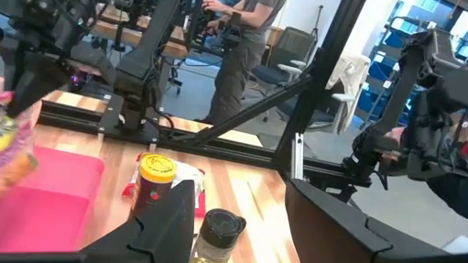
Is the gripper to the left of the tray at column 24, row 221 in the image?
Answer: No
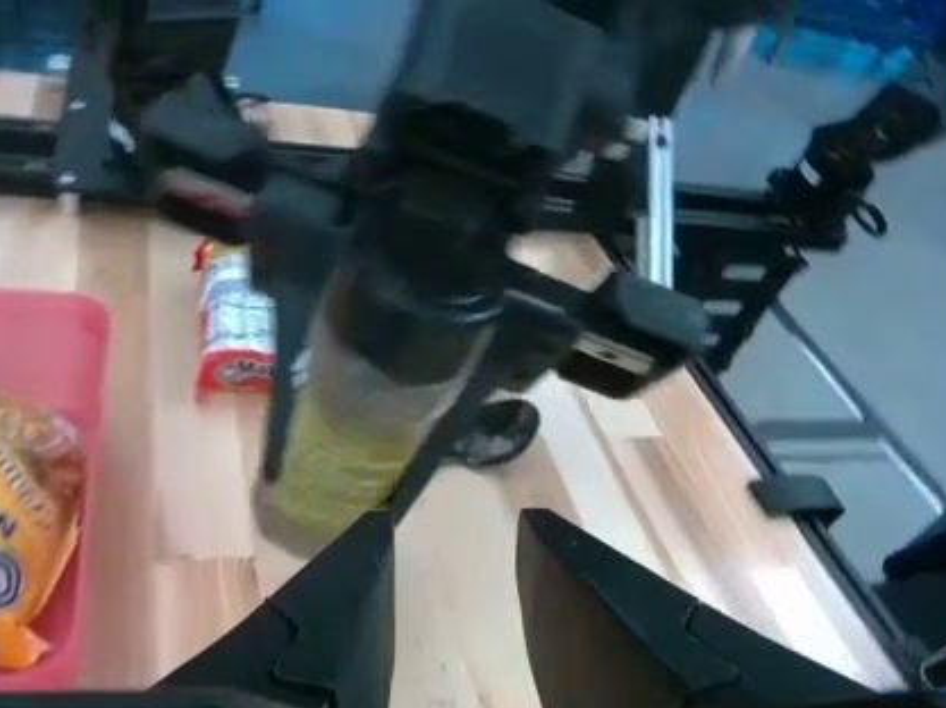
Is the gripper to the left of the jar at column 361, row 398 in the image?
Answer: No
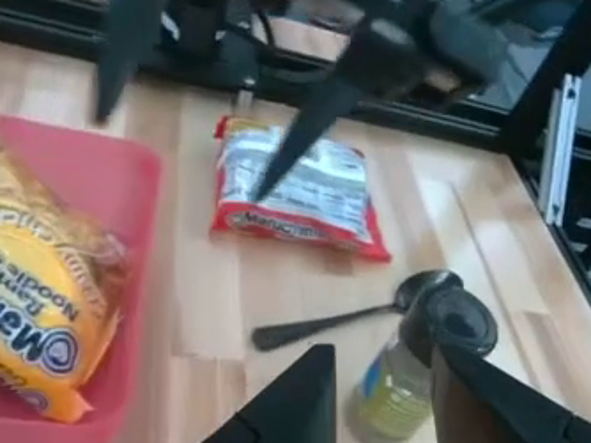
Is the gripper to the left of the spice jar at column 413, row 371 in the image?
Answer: Yes
